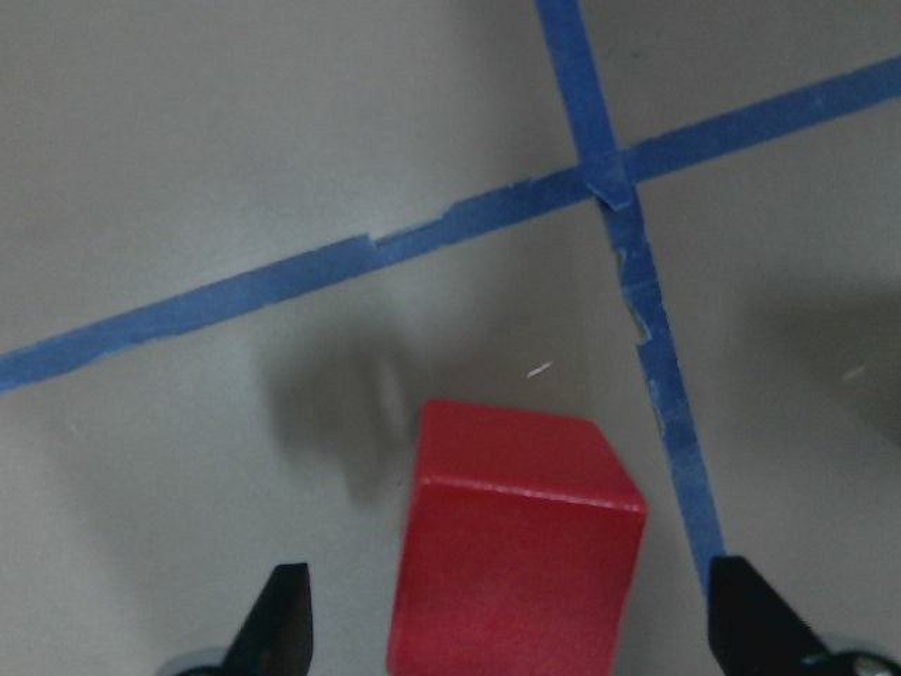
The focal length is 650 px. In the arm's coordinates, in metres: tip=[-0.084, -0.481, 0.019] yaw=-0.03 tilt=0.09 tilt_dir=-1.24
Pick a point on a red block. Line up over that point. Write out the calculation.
Red block: pixel (515, 549)
Going straight down, the gripper lands at: (504, 574)
Gap right in the picture ≈ -0.001 m
Gap up in the picture ≈ 0.019 m
Picture right, in the arm's axes = (cos(yaw), sin(yaw)) = (cos(-0.03), sin(-0.03)) = (1.000, -0.030)
Picture up, in the arm's axes = (-sin(yaw), cos(yaw)) = (0.030, 1.000)
Move = gap right · picture right + gap up · picture up = -0.001 · (1.000, -0.030) + 0.019 · (0.030, 1.000) = (0.000, 0.019) m
Target = tip + move = (-0.084, -0.481) + (0.000, 0.019) = (-0.084, -0.462) m
Length of the move = √(0.000² + 0.019²) = 0.019 m
Already lined up (within 0.02 m)? 0.019 < 0.02, so yes
